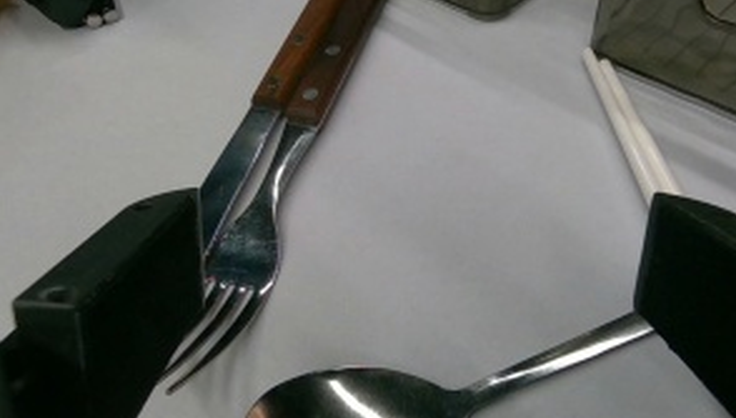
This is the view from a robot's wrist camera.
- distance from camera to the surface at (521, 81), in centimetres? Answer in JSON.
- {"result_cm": 20.4}
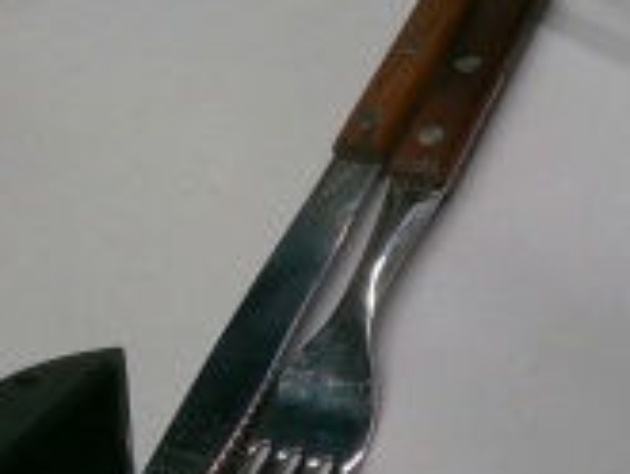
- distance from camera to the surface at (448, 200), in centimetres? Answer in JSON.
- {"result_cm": 18.2}
